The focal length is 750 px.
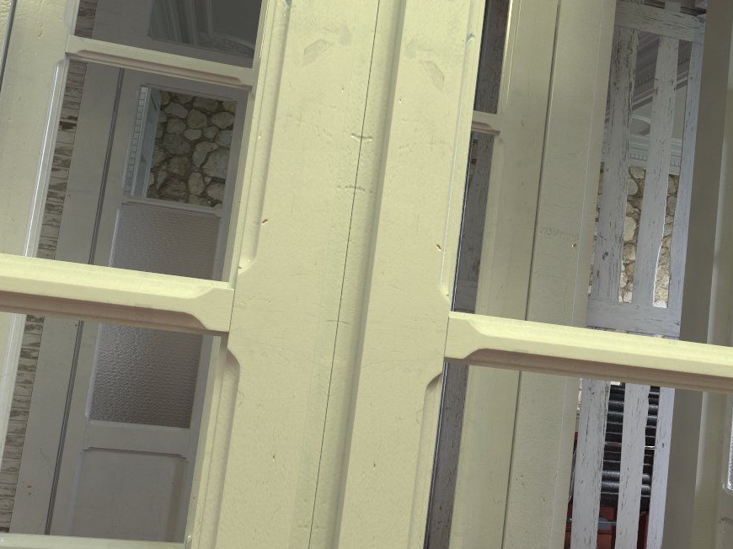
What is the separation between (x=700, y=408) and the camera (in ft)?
9.17

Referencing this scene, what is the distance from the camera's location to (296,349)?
1.84 ft

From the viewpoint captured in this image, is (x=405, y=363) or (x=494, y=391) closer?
(x=405, y=363)

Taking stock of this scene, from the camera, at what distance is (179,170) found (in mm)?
2878

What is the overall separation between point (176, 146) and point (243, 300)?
2.46 metres

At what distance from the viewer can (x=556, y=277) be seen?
4.95 ft

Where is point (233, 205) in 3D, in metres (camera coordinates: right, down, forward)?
(-0.25, -0.13, 1.42)

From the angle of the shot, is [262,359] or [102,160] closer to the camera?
[262,359]

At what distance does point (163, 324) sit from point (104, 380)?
241 cm

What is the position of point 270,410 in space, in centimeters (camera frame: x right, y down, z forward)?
(-7, 10, 56)

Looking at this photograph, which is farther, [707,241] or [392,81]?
[707,241]

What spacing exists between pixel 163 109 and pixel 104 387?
1075mm

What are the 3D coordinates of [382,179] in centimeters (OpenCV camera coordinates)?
(1, -7, 58)

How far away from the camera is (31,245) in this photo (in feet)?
4.42

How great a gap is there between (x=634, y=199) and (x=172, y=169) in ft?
15.3

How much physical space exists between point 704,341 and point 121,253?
223 cm

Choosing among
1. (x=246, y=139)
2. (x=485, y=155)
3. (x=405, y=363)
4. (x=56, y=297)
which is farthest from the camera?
(x=485, y=155)

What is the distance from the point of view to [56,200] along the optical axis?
279cm

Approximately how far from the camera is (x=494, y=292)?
4.90 ft

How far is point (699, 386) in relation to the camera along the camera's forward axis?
64 centimetres

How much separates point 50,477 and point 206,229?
1055 mm

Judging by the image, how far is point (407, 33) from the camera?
23.1 inches

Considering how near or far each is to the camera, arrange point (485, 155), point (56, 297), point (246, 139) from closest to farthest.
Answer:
point (56, 297) < point (246, 139) < point (485, 155)
